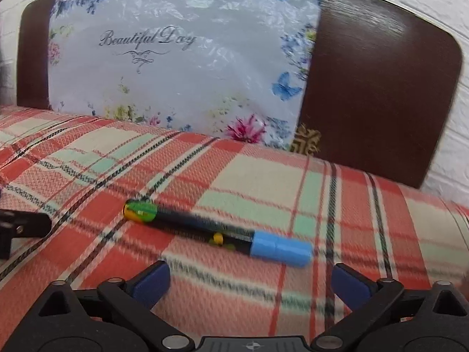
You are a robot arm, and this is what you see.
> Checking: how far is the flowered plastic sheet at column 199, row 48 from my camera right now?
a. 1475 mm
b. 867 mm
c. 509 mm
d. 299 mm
d. 299 mm
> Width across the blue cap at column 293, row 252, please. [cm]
1.6 cm.
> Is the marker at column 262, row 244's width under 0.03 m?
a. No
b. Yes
b. Yes
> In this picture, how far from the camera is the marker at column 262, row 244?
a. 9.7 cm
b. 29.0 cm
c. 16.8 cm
c. 16.8 cm
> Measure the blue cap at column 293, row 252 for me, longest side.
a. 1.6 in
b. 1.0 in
a. 1.6 in
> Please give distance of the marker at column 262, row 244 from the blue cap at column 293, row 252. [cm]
2.2 cm.
